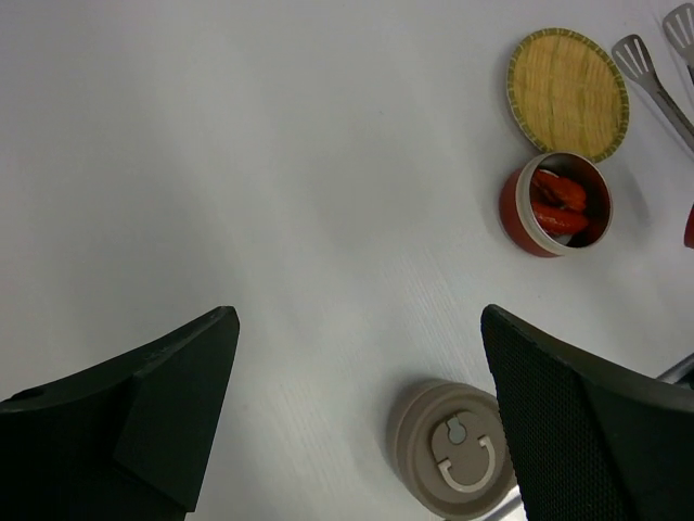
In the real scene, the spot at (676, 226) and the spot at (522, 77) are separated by twenty-nine centimetres, point to point.
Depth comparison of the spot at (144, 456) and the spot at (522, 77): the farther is the spot at (522, 77).
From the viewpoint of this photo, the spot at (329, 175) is forty-five centimetres away.
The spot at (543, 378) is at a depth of ten centimetres.
